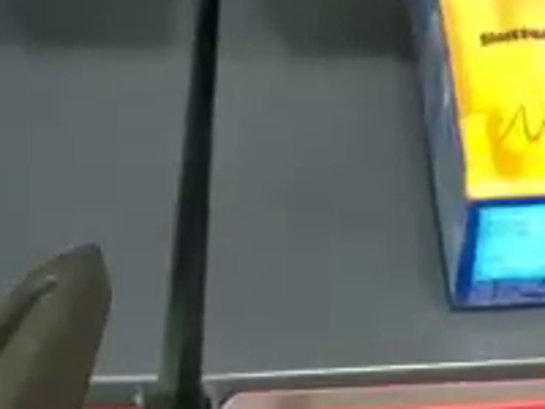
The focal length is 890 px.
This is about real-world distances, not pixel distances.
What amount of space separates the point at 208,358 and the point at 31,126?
10.5cm

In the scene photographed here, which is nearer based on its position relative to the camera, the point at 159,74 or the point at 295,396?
the point at 295,396

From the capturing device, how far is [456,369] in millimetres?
229

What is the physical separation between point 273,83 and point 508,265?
11.4 centimetres

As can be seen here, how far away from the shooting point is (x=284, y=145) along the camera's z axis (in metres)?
0.284

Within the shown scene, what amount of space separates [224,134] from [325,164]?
34 mm

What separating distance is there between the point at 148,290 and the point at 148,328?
0.013 m

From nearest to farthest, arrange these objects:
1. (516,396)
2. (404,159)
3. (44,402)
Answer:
(44,402) < (516,396) < (404,159)

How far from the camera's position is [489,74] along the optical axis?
226 millimetres

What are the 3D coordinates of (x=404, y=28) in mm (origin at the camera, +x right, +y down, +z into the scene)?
(47, -62, 317)

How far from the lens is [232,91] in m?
0.301

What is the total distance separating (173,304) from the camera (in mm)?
249

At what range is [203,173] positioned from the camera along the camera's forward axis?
11.45 inches

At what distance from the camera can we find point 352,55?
0.310m

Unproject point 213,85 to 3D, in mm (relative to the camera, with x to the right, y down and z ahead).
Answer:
(-20, -40, 317)

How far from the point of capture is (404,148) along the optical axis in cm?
28.0

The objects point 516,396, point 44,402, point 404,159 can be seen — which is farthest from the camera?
point 404,159

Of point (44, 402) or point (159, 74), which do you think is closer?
point (44, 402)

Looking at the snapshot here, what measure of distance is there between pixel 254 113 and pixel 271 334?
8.4 centimetres

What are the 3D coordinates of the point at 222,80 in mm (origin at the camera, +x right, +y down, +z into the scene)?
(-16, -41, 306)

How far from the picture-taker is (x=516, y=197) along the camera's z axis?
206 mm
